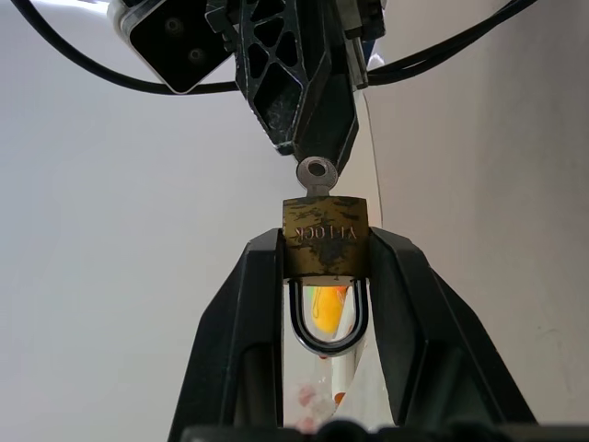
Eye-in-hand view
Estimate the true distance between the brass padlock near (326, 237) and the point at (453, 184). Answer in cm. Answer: It's about 22.8 centimeters.
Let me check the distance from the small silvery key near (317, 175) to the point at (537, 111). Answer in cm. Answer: Straight line: 16.9 centimeters.
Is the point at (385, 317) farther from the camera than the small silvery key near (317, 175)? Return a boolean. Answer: False
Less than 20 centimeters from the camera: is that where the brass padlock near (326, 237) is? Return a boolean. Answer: True
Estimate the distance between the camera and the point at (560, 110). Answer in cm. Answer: Its depth is about 18.6 centimeters.
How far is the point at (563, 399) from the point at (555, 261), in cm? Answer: Approximately 6.1 centimeters.
